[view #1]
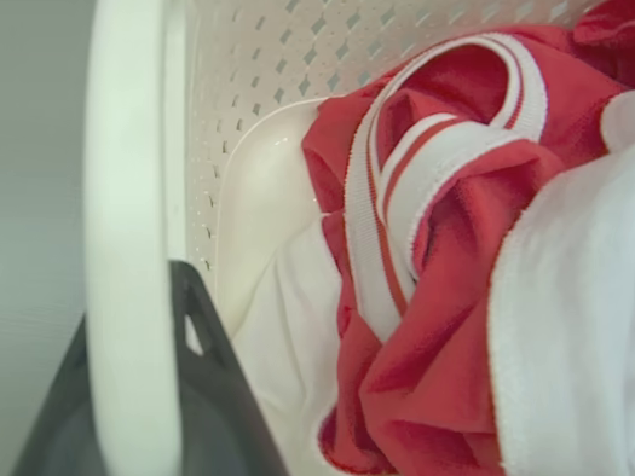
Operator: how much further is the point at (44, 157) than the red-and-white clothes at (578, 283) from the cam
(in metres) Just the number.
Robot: 0.186
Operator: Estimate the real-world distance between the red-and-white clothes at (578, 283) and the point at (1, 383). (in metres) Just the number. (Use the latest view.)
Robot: 0.284
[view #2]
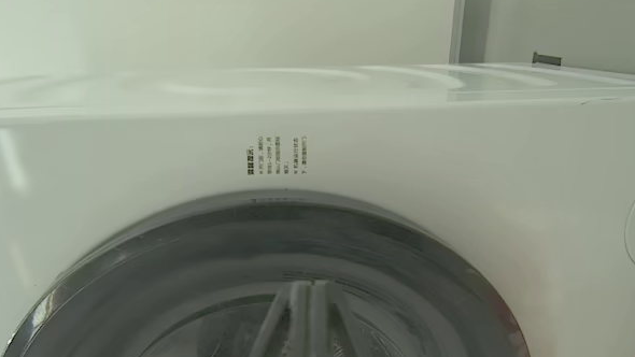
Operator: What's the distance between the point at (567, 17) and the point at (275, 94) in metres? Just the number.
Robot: 0.540
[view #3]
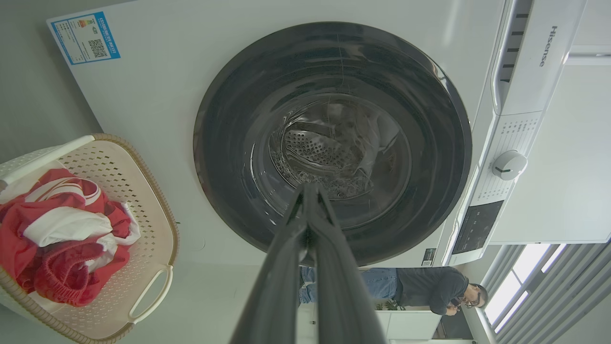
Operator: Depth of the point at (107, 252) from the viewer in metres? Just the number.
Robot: 0.420
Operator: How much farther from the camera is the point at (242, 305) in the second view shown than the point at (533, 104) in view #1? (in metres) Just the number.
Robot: 0.268
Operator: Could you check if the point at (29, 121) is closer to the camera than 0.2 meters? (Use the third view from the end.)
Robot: nope
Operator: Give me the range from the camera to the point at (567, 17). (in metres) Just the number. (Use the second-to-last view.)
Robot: 0.811
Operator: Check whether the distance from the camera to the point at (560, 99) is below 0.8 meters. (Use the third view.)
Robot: yep
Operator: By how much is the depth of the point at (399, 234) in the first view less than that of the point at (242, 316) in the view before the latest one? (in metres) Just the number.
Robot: 0.289
